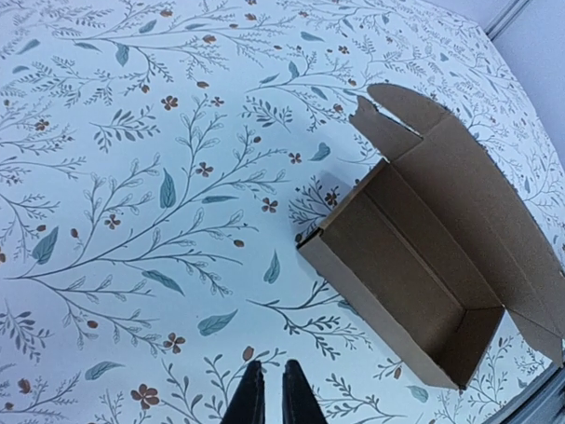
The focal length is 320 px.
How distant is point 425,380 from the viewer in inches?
9.28

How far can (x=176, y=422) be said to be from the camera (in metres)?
0.183

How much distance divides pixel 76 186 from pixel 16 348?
0.140 m

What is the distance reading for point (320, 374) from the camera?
225 millimetres

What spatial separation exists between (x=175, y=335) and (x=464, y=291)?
0.851 feet

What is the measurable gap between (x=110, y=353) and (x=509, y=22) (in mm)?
989

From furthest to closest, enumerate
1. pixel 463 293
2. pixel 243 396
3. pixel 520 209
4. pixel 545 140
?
1. pixel 545 140
2. pixel 463 293
3. pixel 520 209
4. pixel 243 396

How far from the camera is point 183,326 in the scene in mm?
211

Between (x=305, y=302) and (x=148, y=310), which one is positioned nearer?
(x=148, y=310)

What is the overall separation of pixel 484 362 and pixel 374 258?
181 millimetres

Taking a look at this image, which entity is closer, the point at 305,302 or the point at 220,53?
the point at 305,302

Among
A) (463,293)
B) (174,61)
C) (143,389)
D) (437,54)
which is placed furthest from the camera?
(437,54)

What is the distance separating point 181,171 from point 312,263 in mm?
130

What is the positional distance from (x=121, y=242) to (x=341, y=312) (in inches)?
7.17

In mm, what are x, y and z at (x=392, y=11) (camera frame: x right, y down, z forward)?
(197, -353, 463)

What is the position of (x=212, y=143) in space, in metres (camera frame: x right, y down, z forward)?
(-0.061, -0.060, 0.270)

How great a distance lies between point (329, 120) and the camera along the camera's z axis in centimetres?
31.7

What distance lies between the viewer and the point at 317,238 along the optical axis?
0.219m

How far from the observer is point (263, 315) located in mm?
231

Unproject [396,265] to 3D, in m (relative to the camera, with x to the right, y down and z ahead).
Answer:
(0.104, 0.048, 0.275)

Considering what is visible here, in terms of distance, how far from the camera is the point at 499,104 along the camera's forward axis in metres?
0.459

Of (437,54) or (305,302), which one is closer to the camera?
(305,302)

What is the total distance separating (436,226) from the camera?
0.250 meters
